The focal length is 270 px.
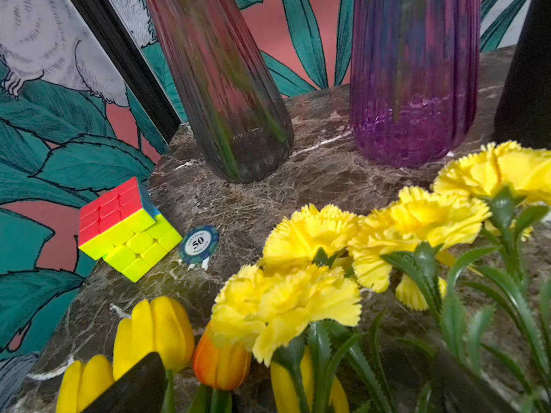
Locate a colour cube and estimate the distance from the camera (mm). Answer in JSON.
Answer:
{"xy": [128, 227], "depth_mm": 231}

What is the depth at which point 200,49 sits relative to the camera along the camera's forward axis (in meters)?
0.221

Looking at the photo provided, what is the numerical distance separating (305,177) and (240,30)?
0.433ft

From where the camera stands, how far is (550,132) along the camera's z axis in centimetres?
18.0

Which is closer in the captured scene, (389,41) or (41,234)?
(389,41)

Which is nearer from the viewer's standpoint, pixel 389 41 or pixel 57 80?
pixel 389 41

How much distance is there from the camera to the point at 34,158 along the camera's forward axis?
11.93 inches

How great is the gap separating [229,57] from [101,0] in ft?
0.883

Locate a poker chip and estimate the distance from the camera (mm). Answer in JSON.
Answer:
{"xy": [198, 245], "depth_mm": 257}

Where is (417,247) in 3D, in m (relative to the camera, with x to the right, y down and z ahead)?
(0.077, 0.021, 0.141)

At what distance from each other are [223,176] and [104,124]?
21.1 cm

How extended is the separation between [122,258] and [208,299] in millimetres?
84

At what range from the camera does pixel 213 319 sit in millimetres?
123

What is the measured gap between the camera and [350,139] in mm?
292

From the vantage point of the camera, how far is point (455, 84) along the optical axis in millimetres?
196

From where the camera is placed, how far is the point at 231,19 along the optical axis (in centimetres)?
22.4

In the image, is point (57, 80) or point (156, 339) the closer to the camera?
point (156, 339)

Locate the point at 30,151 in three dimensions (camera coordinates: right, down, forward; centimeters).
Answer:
(-25.1, -5.2, 30.1)

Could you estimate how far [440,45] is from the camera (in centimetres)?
18.3
